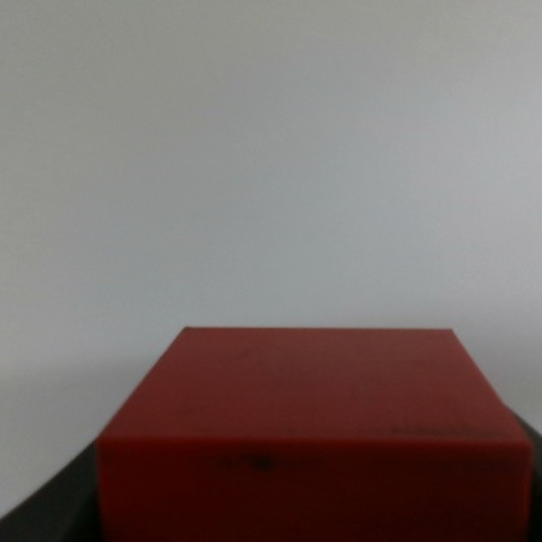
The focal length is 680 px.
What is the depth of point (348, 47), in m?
0.225
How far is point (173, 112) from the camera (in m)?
0.233
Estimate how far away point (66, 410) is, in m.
0.238
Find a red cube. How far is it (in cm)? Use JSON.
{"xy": [292, 434], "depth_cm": 8.7}
